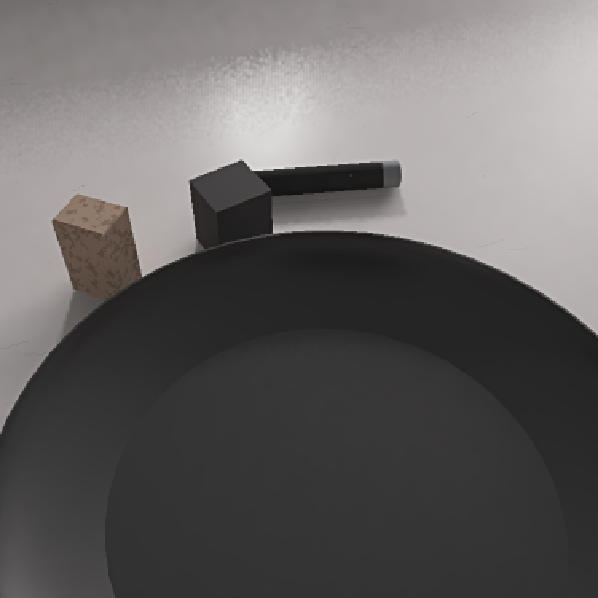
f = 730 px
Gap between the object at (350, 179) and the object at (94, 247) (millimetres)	74 mm
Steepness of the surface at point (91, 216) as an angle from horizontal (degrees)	0 deg
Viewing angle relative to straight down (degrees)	42 deg
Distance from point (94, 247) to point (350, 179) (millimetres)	163 mm
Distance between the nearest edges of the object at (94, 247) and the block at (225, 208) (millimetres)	40 mm
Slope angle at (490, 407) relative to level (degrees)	0 deg
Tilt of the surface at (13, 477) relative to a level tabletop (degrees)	40 deg
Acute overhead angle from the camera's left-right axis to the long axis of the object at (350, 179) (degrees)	6 deg
